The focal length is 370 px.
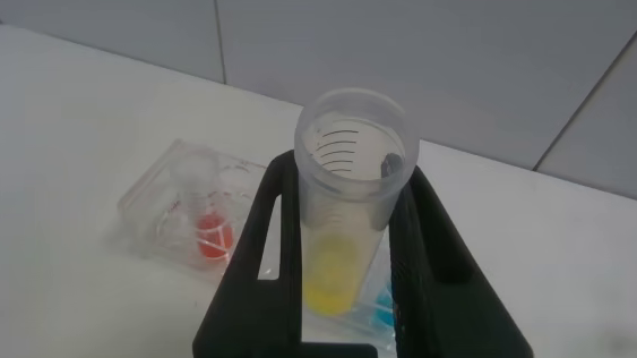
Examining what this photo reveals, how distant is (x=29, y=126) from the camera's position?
0.423m

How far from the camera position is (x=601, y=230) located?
1.224 ft

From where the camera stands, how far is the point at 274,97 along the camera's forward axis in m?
0.480

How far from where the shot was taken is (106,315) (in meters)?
0.284

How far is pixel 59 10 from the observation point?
1.623 ft

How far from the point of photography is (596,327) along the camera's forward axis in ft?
0.997

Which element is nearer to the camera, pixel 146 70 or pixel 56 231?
pixel 56 231

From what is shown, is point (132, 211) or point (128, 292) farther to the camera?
point (132, 211)

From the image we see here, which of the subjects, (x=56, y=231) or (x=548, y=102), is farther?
(x=548, y=102)

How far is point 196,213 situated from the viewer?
9.58 inches

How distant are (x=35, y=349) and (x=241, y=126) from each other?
11.32 inches

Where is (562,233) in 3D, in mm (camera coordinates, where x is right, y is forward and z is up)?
(244, 367, -55)

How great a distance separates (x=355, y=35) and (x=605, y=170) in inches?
12.03

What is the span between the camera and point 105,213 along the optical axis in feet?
1.143

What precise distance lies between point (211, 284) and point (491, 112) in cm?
33.1

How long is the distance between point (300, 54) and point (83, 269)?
30.8 centimetres

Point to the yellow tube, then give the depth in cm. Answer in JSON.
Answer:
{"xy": [347, 211], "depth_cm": 10.4}

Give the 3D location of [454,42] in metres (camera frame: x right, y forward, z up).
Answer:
(0.132, 0.360, 0.133)
